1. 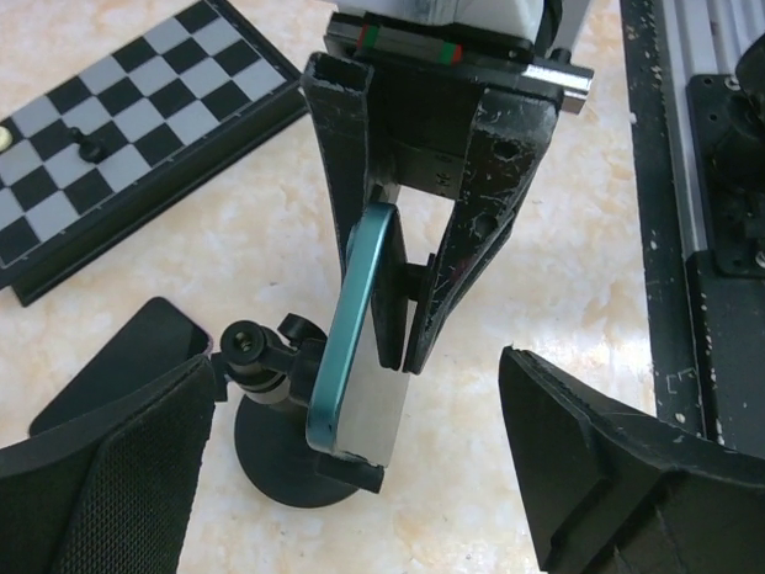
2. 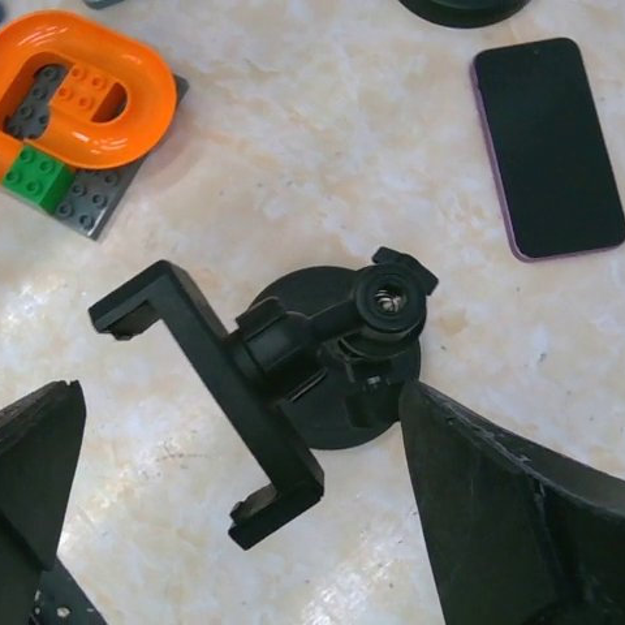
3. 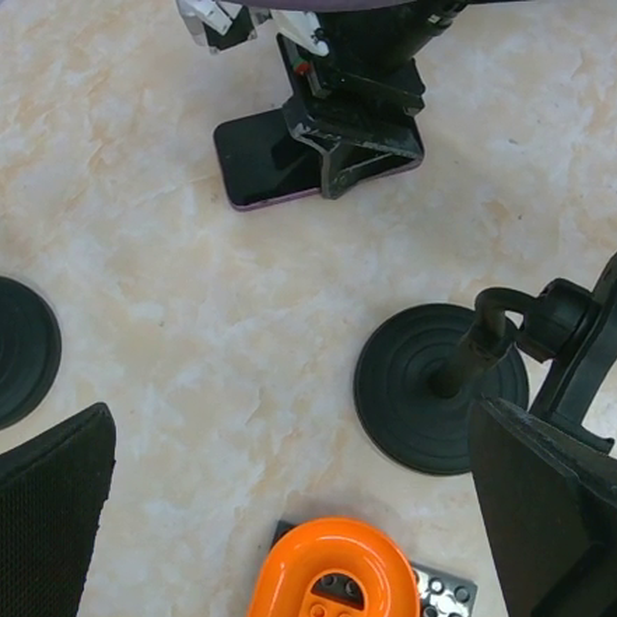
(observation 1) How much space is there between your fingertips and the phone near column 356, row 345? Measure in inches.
0.5
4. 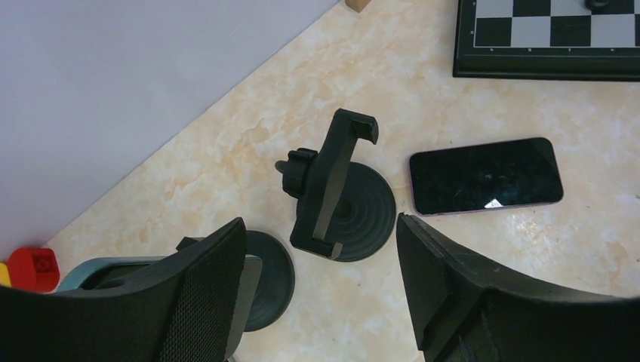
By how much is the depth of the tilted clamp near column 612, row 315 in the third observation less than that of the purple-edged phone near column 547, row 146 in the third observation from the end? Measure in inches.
6.7
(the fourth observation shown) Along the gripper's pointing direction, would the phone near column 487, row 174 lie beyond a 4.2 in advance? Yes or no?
yes
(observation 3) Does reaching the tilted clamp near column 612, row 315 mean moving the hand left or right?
right
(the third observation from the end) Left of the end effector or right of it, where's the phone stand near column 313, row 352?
right
